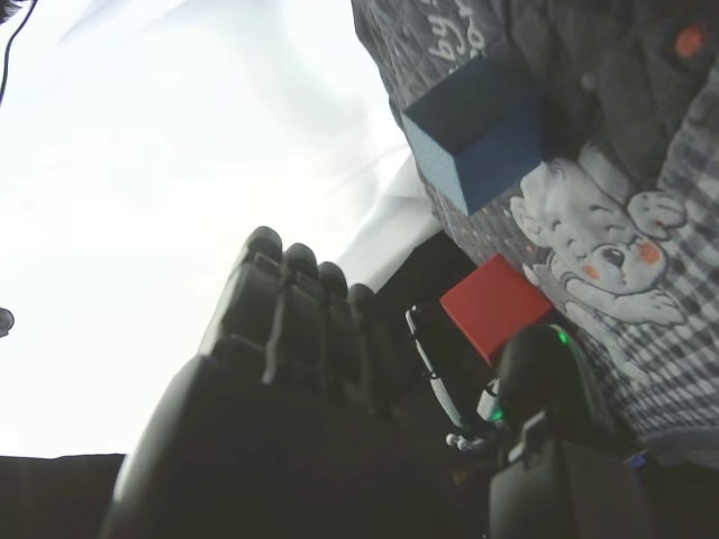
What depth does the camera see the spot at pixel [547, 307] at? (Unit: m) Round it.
Approximately 0.35 metres.

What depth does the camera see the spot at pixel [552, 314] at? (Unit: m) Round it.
Approximately 0.36 metres.

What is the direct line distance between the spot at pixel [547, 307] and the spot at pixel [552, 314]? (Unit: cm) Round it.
Approximately 1 centimetre.

